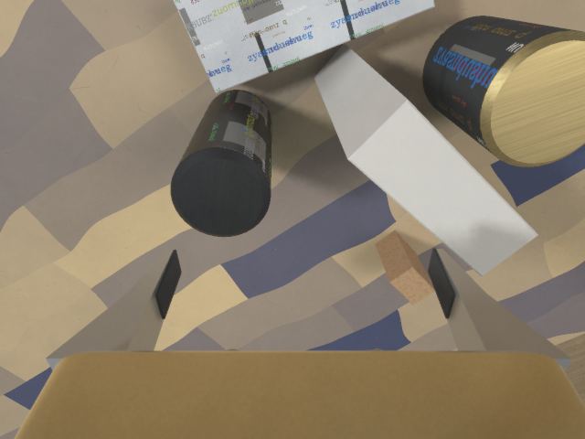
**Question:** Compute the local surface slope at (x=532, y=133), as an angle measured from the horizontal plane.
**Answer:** ~0°.

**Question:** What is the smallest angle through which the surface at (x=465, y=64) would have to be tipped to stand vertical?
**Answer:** ~0°.

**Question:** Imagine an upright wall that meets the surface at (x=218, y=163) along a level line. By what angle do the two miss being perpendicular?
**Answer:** ~2°.

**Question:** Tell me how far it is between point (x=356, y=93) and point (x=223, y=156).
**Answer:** ~0.076 m.

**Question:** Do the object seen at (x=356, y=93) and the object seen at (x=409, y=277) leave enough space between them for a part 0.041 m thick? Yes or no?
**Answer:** Yes.

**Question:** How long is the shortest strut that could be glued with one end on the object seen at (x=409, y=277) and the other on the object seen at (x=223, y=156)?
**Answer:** ~0.147 m.

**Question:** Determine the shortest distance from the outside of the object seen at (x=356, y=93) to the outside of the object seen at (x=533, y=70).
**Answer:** ~0.014 m.

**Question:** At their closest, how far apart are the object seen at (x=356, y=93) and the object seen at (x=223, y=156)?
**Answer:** ~0.042 m.

